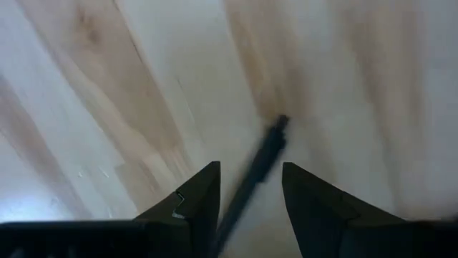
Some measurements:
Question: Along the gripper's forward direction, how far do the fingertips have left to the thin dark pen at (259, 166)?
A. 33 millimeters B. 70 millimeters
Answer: A

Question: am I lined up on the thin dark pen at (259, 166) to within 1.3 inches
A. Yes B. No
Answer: A

